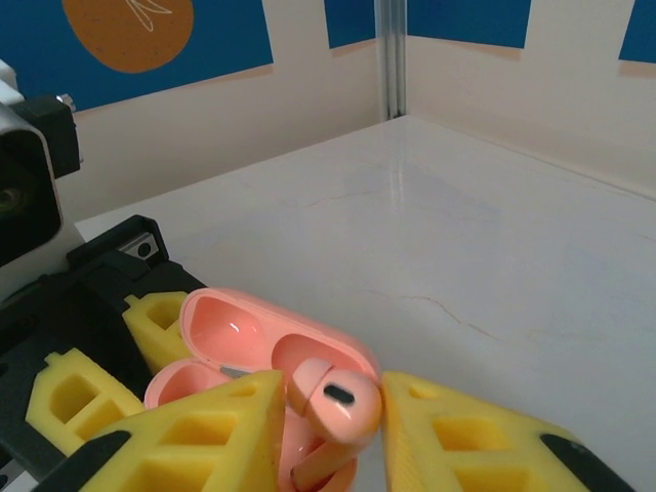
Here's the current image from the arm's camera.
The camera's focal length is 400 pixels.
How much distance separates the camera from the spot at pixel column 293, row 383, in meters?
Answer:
About 0.086 meters
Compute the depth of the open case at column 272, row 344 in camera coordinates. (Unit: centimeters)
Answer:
About 10.3 centimeters
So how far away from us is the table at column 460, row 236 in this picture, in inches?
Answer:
About 16.9 inches
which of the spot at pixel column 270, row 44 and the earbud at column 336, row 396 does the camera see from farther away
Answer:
The spot at pixel column 270, row 44
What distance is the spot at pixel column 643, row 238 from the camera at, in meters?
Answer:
About 0.390 meters
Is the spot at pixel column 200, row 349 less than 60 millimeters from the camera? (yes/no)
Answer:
No
